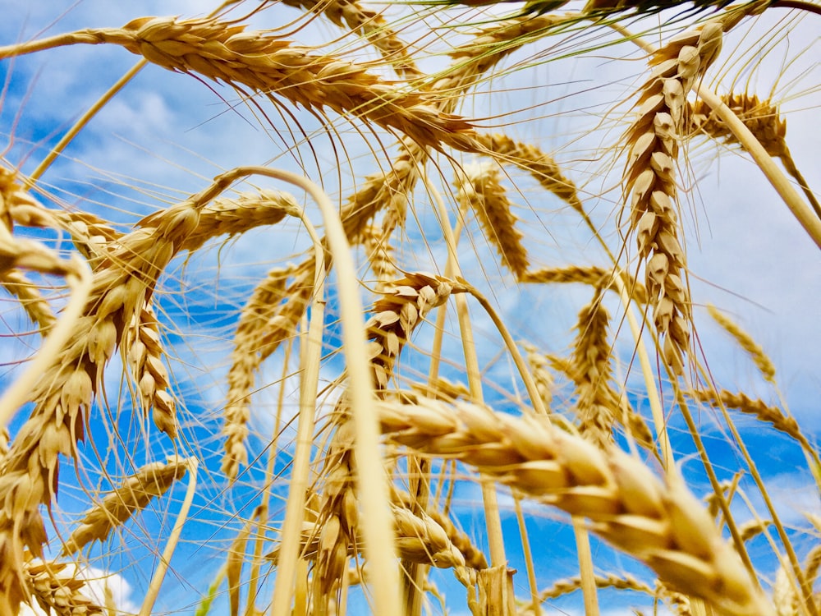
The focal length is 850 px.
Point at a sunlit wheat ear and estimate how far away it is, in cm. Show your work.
Location: (341, 446)
Opposite edges: (316, 599), (415, 273)
Apparent span = √((415 − 316)² + (599 − 273)²) = 341 px
Actual span ≈ 8.9 cm
Depth = focal length × actual span ÷ apparent span = 850 × 8.9 ÷ 341 = 22.2 cm
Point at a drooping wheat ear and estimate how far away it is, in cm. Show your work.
Location: (661, 180)
Opposite edges: (666, 362), (676, 37)
Apparent span = √((676 − 666)² + (362 − 37)²) = 325 px
Actual span ≈ 9.5 cm
Depth = focal length × actual span ÷ apparent span = 850 × 9.5 ÷ 325 = 24.8 cm
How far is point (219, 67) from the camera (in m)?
0.245
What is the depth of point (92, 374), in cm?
21.5
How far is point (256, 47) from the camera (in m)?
0.242
